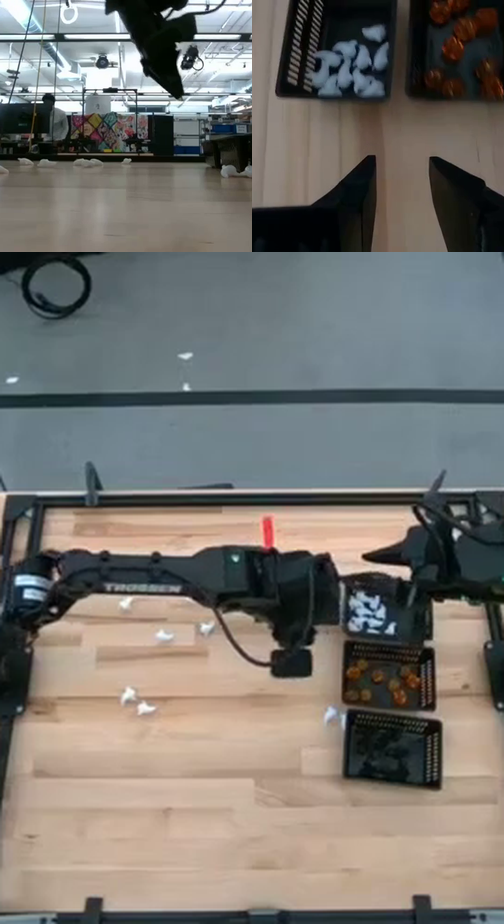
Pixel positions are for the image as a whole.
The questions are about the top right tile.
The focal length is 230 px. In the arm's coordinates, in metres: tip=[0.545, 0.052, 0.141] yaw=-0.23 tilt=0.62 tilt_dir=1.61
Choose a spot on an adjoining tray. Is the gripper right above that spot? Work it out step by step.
Adjoining tray: at (411, 77)
Where the gripper would land: (426, 176)
Offset right in the picture ~ -0.008 m
Offset up in the picture ~ 0.085 m
Picture right, in the arm's axes = (cos(yaw), sin(yaw)) = (cos(-0.23), sin(-0.23)) = (0.974, -0.228)
Picture up, in the arm's axes = (-sin(yaw), cos(yaw)) = (0.228, 0.974)
Move = offset right * picture right + offset up * picture up = -0.008 * (0.974, -0.228) + 0.085 * (0.228, 0.974) = (0.012, 0.085) m
New position = tip + move = (0.545, 0.052) + (0.012, 0.085) = (0.557, 0.137) m
Length of the move = sqrt(0.012**2 + 0.085**2) = 0.086 m
Lined up (within 0.02 m)? 0.086 >= 0.02, so no
